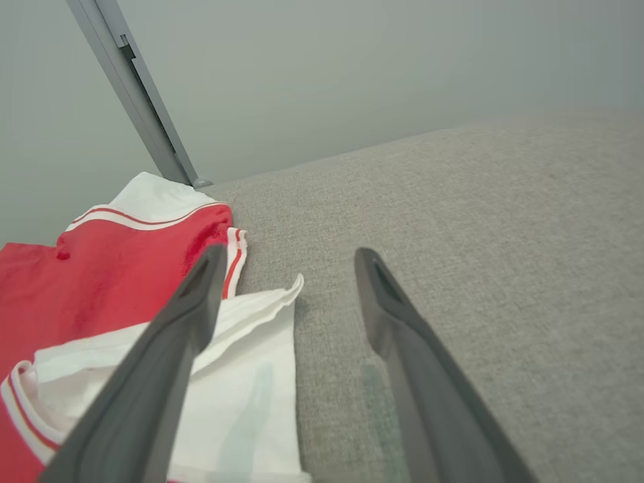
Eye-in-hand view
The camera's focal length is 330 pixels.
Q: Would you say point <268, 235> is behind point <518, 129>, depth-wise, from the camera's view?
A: No
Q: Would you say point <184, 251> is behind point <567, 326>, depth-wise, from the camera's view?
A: Yes
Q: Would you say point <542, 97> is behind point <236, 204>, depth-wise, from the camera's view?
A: Yes
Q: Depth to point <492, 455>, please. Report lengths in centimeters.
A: Close to 5.7 centimetres.
